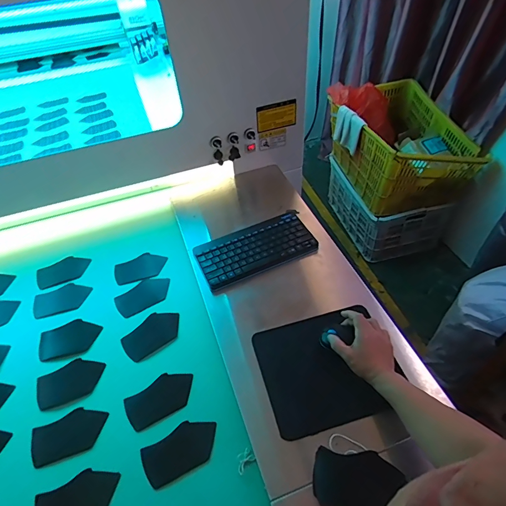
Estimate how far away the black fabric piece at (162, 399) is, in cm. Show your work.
Opposite edges: (126, 416), (193, 379)
True size ≈ 14.5 cm
Size in the image = sqrt((193 - 126)^2 + (416 - 379)^2) = 77 px
Focal length ≈ 360 px
Distance from the camera = focal length * true size / size in the image = 360 * 14.5 / 77 = 67.8 cm
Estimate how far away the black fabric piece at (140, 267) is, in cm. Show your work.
Opposite edges: (114, 275), (167, 259)
True size ≈ 13.9 cm
Size in the image = sqrt((167 - 114)^2 + (275 - 259)^2) = 55 px
Distance from the camera = focal length * true size / size in the image = 360 * 13.9 / 55 = 91.0 cm
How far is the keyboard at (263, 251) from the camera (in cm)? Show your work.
Opposite edges: (201, 271), (307, 228)
True size ≈ 27.5 cm
Size in the image = sqrt((307 - 201)^2 + (271 - 228)^2) = 114 px
Distance from the camera = focal length * true size / size in the image = 360 * 27.5 / 114 = 86.8 cm
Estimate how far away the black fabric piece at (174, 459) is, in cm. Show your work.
Opposite edges: (144, 470), (216, 428)
True size ≈ 14.5 cm
Size in the image = sqrt((216 - 144)^2 + (470 - 428)^2) = 83 px
Distance from the camera = focal length * true size / size in the image = 360 * 14.5 / 83 = 62.9 cm
